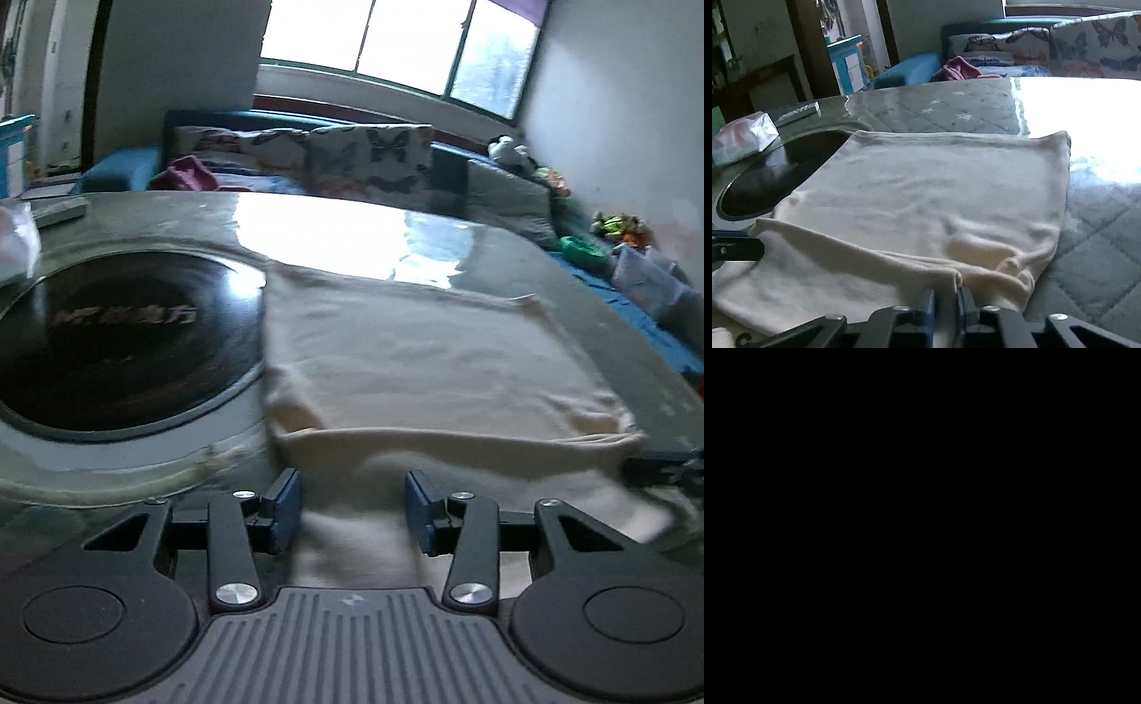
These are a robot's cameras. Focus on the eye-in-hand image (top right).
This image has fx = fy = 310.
Q1. What is the distance between the camera and the cream garment at (x=928, y=191) (cm)? Return JSON.
A1. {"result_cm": 28.1}

Q2. Please report the distance between the lens and point (x=719, y=69). [cm] Return JSON.
A2. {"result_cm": 270.3}

Q3. Depth estimate for point (x=875, y=262), please. [cm] Return JSON.
A3. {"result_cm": 17.8}

Q4. how far away is point (x=892, y=77) from the camera in this shot
[cm] Return JSON.
A4. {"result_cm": 141.6}

Q5. Report the depth value at point (x=776, y=160). [cm] Return JSON.
A5. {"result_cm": 47.4}

Q6. Checking: how far is point (x=833, y=54) from my camera right now (cm)? Return JSON.
A6. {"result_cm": 286.7}

Q7. What's the z-distance of point (x=927, y=202) from the camera (cm)? Return JSON.
A7. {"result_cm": 26.6}

